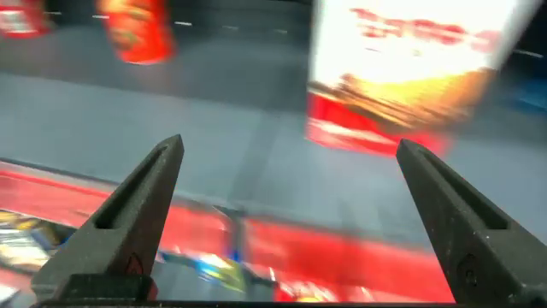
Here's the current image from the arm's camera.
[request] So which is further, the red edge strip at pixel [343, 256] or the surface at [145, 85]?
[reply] The surface at [145, 85].
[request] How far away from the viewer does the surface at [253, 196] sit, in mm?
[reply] 219 millimeters.
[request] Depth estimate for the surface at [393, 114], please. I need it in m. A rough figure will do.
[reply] 0.21 meters.
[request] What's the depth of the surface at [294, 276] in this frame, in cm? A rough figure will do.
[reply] 22 centimeters.
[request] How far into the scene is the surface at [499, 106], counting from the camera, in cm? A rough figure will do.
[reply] 29 centimeters.
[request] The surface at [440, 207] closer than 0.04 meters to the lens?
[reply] No.
